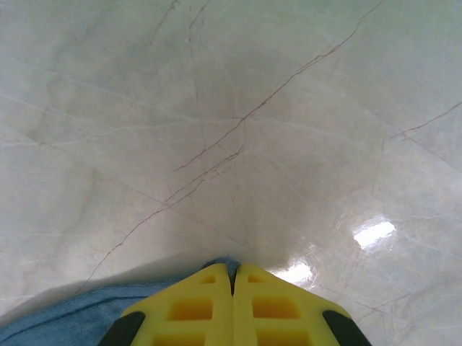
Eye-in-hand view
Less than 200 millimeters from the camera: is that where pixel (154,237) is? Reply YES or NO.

YES

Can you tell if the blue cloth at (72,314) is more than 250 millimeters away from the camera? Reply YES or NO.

NO

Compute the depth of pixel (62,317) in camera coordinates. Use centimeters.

Around 10.5 centimeters.

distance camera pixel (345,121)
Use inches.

The camera is 3.3 inches from pixel (345,121).

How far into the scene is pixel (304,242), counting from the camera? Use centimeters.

Pixel (304,242) sits about 9.5 centimeters away.

